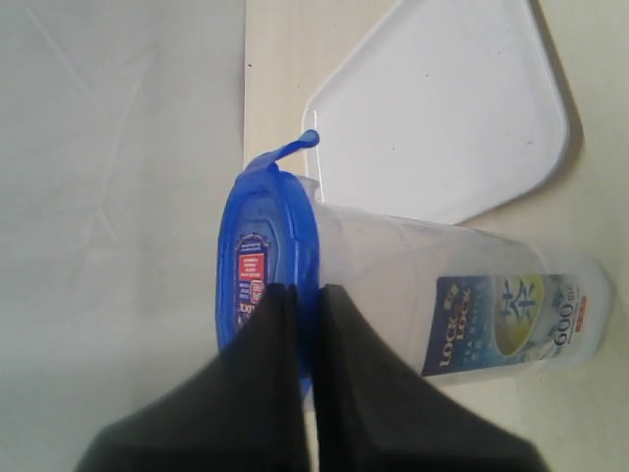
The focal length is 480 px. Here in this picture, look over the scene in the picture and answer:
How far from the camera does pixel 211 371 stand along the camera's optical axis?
7.8cm

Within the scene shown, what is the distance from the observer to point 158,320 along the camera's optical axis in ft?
1.904

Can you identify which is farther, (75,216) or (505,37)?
(75,216)

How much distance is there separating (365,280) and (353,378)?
7.9 cm

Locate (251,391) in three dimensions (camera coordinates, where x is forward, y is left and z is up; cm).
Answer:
(7.0, 0.9, -2.6)

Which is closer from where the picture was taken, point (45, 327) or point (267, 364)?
point (267, 364)

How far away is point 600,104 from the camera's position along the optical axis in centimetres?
24.4

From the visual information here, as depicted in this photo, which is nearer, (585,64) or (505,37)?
(585,64)

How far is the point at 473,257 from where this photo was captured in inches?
7.19

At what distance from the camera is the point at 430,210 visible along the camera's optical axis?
1.118 feet

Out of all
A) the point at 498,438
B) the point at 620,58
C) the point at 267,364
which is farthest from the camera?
the point at 620,58

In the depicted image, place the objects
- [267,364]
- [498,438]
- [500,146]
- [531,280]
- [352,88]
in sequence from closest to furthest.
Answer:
[498,438] < [267,364] < [531,280] < [500,146] < [352,88]

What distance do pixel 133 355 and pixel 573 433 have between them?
0.464 m

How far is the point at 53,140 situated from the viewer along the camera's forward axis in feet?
1.825

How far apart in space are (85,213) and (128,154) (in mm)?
89

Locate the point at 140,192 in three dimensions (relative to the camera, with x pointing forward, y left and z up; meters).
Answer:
(0.595, 0.211, 0.027)

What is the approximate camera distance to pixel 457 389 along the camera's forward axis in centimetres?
30.6

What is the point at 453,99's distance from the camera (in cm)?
33.1

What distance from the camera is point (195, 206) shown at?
629 mm

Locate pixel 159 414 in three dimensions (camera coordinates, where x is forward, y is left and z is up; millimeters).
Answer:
(62, 19, -25)

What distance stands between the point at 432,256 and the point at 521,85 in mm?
164

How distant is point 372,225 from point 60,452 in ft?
1.650

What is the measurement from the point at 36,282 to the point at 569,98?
0.522 metres
